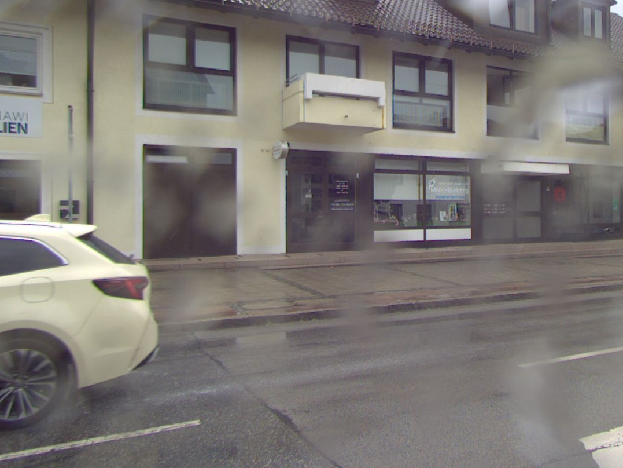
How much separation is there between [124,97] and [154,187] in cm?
211

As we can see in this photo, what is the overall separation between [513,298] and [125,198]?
8913 millimetres

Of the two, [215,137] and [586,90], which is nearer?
[215,137]

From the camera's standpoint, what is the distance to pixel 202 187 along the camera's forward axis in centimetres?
1435

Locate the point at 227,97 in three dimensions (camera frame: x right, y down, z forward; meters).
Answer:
(-2.08, -3.31, 14.50)

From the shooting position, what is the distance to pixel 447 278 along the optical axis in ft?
37.5

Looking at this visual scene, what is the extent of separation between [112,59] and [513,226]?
45.0ft

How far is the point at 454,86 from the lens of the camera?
17042 mm

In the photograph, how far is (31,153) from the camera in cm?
1291

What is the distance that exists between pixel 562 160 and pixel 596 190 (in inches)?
521

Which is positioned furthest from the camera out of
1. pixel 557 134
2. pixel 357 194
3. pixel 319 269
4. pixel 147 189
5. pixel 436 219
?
pixel 557 134

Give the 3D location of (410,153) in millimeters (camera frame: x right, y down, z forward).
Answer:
(2965, -2285, 16608)

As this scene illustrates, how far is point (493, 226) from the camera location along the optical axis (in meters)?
17.8

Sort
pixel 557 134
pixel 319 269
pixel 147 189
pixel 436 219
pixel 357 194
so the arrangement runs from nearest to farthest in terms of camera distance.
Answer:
pixel 319 269 → pixel 147 189 → pixel 357 194 → pixel 436 219 → pixel 557 134

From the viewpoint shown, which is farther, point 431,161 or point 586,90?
point 586,90

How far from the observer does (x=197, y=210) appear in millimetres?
14323

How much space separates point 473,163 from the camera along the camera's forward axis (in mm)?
17695

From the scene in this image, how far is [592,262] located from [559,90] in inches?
287

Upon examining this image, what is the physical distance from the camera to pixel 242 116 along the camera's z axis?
1459 cm

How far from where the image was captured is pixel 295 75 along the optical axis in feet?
45.4

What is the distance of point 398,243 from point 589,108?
9571mm

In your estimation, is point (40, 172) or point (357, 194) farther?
point (357, 194)

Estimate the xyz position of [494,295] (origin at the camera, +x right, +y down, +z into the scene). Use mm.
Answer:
(3256, 1046, 9851)
